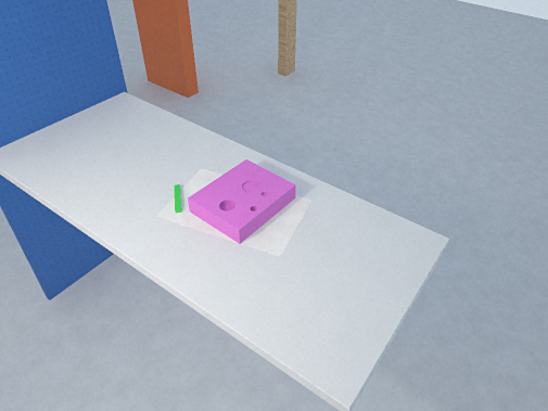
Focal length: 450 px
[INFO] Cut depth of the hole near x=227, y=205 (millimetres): 16 millimetres
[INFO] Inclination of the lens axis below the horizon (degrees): 42°
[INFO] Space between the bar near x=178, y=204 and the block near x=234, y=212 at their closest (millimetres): 20 millimetres
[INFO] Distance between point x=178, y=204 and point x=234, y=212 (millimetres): 172 millimetres
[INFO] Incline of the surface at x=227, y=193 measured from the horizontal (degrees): 0°
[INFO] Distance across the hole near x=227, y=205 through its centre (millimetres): 41 millimetres
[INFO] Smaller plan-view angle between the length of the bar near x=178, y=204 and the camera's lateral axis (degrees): 79°
